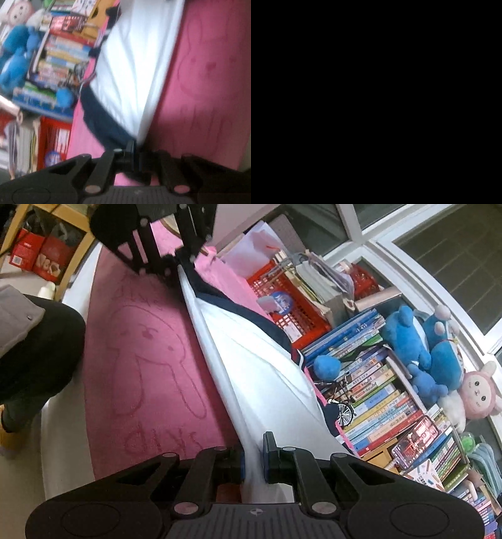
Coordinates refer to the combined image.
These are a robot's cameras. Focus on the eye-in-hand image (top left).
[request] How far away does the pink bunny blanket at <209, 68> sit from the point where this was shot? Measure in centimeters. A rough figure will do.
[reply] It's roughly 9 cm from the lens.
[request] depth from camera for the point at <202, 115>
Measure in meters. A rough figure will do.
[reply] About 0.09 m.
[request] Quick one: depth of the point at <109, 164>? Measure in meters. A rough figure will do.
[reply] Somewhere near 0.08 m.
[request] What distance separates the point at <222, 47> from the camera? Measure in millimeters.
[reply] 82 mm from the camera.
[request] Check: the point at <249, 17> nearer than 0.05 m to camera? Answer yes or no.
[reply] No.
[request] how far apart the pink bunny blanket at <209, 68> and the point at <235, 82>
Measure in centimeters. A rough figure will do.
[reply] roughly 2 cm
